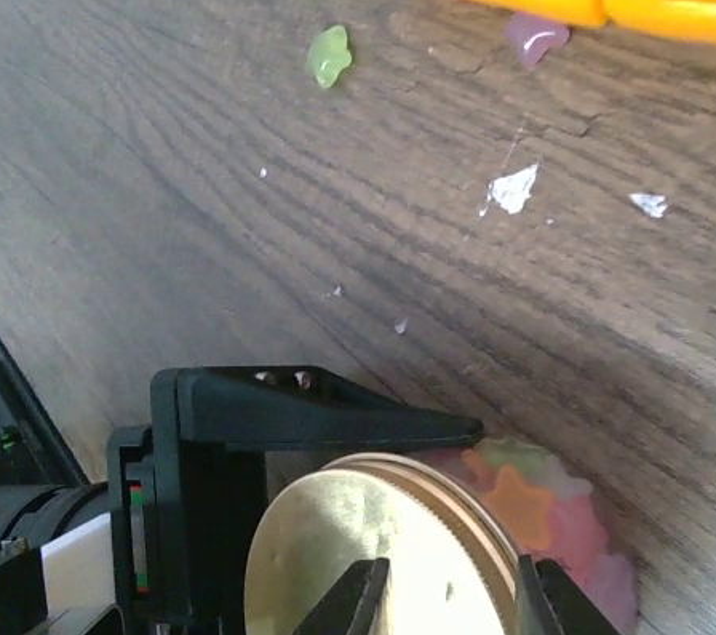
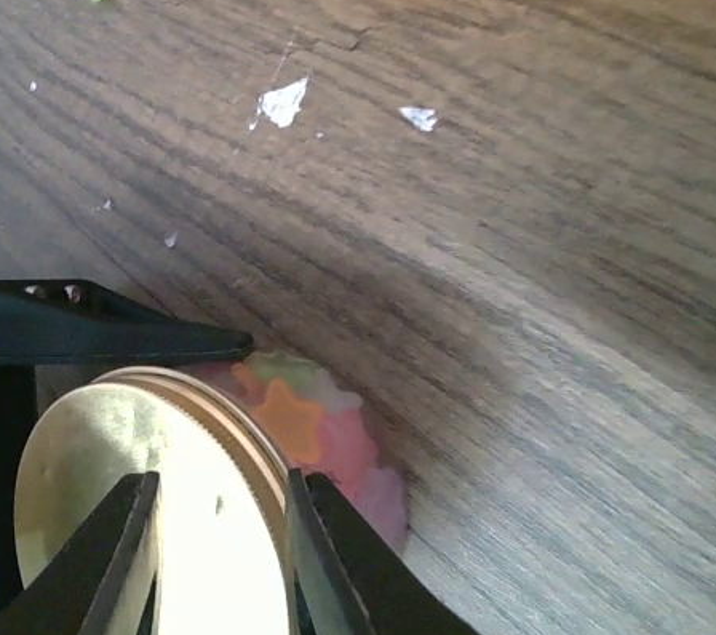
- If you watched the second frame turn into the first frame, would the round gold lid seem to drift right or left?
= right
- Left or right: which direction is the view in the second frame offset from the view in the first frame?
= right
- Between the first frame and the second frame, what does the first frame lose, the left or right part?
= right
